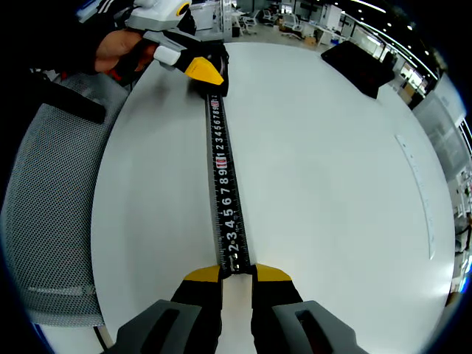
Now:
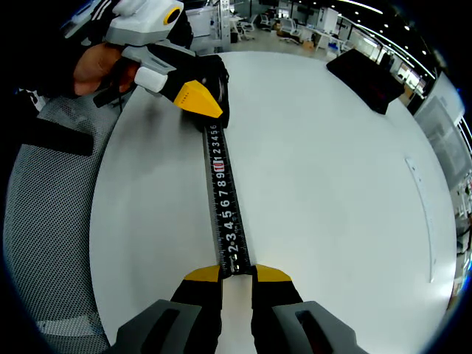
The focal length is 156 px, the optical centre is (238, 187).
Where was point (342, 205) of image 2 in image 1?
[328, 158]
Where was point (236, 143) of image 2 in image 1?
[234, 108]
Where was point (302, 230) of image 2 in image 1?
[290, 173]
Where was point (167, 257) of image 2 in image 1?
[167, 193]
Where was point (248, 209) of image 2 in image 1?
[242, 153]
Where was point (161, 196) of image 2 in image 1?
[167, 145]
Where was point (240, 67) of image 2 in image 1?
[241, 56]
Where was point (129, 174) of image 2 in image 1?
[139, 133]
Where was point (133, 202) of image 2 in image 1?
[141, 152]
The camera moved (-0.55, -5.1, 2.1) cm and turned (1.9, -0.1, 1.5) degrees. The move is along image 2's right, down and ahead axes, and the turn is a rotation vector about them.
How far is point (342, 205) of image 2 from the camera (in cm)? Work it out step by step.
Same point in image 1: (328, 158)
Lens distortion: too large to triangulate
Estimated depth ≈ 14.1 cm
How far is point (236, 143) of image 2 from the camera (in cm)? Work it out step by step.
Same point in image 1: (234, 108)
Lens distortion: too large to triangulate
Estimated depth ≈ 18.3 cm
